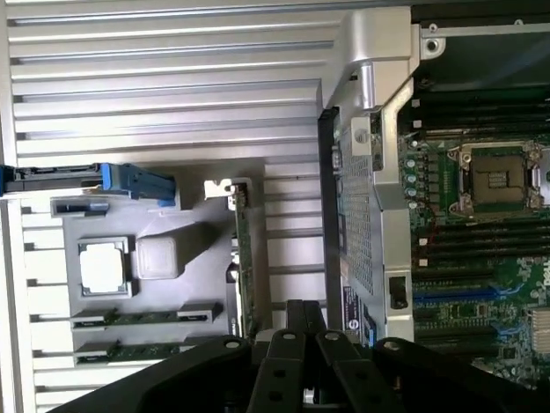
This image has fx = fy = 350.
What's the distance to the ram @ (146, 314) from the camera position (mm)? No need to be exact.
That's 364 millimetres.
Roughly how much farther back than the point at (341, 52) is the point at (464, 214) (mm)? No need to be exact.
Close to 130 millimetres.
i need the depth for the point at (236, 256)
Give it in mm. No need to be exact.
Its depth is about 298 millimetres.
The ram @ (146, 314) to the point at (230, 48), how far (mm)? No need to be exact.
It comes to 298 millimetres.
